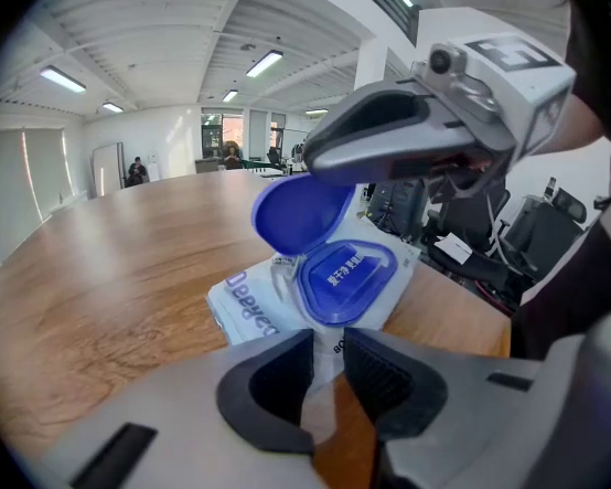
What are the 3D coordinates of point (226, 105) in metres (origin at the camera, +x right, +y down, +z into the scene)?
(-2.765, -4.603, 4.436)

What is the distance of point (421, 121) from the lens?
69mm

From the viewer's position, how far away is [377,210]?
1917 mm

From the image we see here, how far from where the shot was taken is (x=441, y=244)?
904mm

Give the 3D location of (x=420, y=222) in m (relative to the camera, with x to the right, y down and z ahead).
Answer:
(1.412, -0.279, 1.752)

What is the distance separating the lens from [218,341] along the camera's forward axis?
0.332ft

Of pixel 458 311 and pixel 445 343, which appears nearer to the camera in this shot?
pixel 445 343

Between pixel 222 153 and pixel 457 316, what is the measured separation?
681.6 centimetres

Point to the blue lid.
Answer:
(298, 211)

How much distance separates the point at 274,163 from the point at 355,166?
234.12 inches

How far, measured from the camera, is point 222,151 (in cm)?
520.3

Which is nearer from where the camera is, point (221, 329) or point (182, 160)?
point (221, 329)

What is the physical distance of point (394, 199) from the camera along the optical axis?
66.74 inches

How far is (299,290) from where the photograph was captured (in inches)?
4.53

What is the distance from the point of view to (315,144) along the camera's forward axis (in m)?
0.10

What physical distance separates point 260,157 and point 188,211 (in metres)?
6.52

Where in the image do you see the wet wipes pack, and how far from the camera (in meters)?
(247, 300), 0.122 meters

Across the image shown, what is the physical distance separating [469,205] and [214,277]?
5.341 feet

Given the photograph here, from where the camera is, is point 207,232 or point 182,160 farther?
point 182,160
